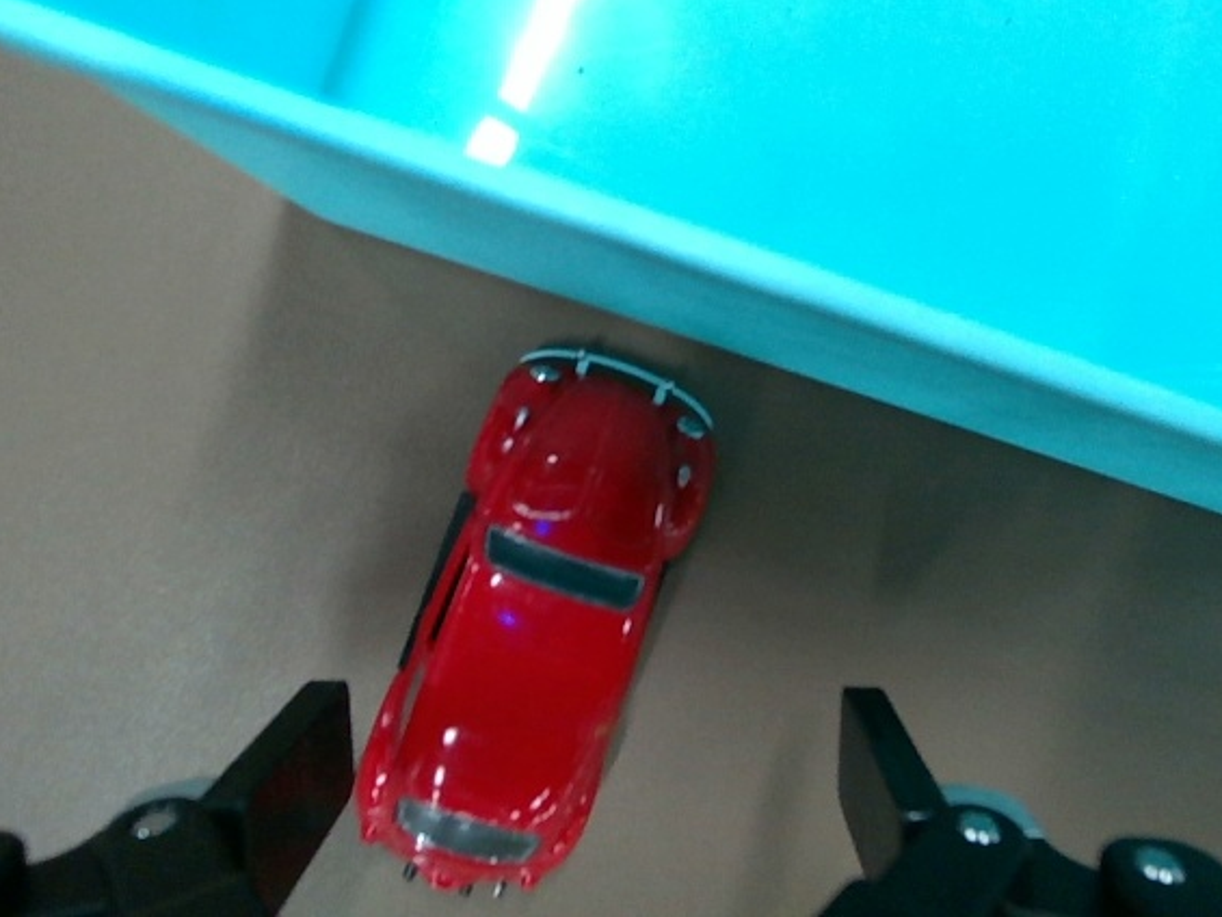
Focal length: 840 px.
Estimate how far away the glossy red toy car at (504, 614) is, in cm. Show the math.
True size ≈ 4.4 cm
Opposite edges: (427, 585), (634, 663)
Apparent size = sqrt((634 - 427)^2 + (663 - 585)^2) = 221 px
Distance = focal length * true size / apparent size = 840 * 4.4 / 221 = 16.7 cm
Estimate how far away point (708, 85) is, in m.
0.191
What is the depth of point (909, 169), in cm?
19.7
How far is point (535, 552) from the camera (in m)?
0.157
